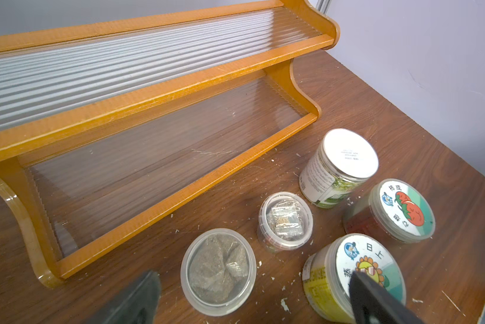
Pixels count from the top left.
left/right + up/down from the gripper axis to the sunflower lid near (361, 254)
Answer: 0.124 metres right and 0.100 metres down
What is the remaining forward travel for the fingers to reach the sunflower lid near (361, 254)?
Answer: 0.093 metres
